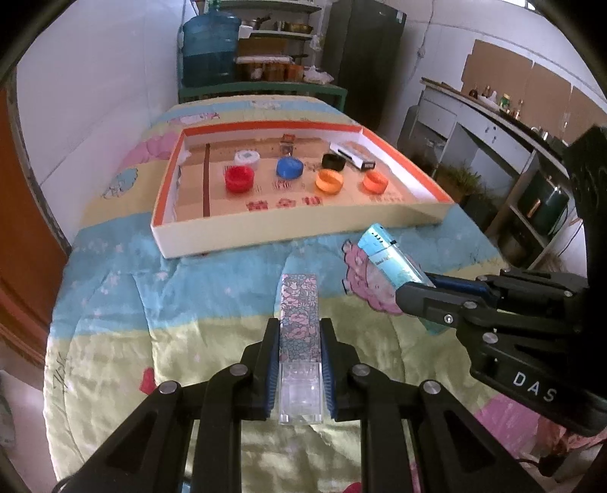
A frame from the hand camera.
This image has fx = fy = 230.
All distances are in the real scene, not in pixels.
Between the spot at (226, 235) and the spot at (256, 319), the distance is 6.4 cm.
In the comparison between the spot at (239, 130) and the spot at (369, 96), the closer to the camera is the spot at (239, 130).
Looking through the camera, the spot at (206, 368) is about 11.7 cm away.
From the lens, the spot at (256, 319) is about 14.2 cm away.
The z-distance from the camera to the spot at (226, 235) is 16.1 cm.
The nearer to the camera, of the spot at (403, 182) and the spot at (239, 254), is the spot at (239, 254).
